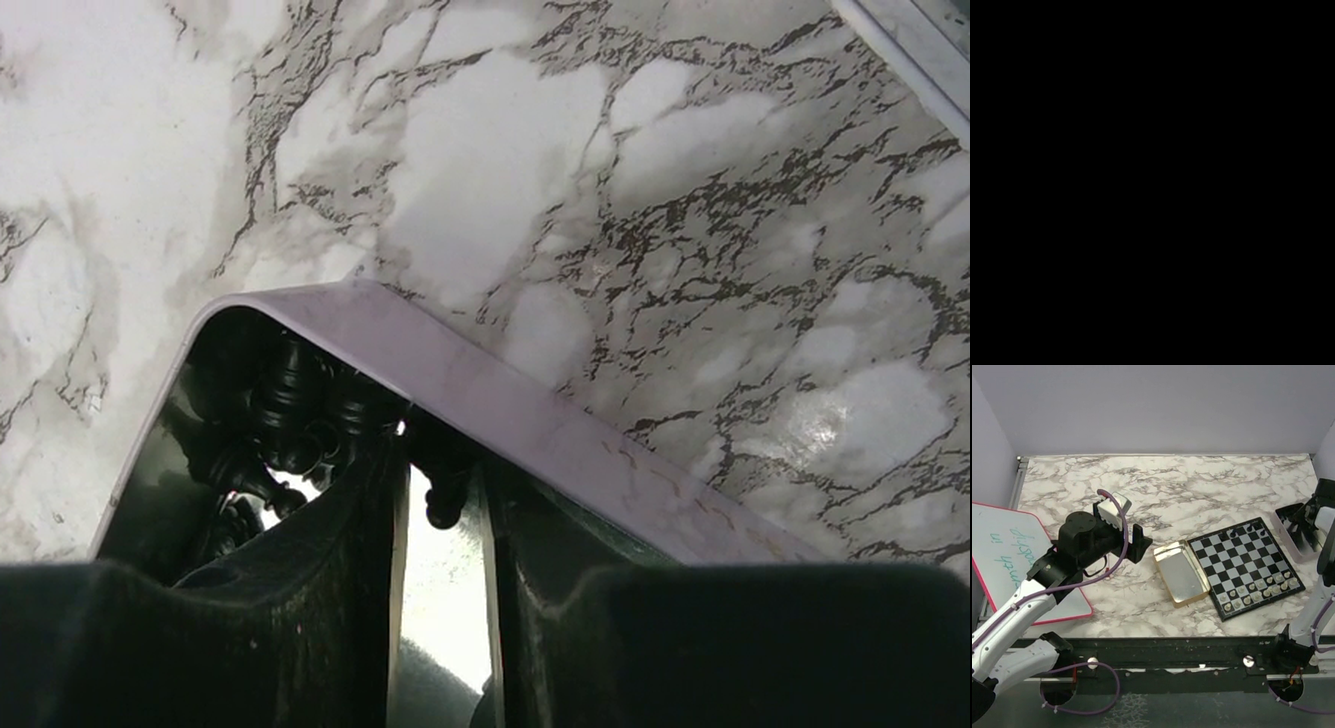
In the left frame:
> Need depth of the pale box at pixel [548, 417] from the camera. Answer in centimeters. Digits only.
13.1
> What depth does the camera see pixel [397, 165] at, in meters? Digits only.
0.148
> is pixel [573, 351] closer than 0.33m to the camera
Yes
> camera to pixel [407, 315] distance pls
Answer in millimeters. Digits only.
142
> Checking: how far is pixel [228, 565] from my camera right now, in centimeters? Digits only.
7.8
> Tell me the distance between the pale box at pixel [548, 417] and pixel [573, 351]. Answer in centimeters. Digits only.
2.2
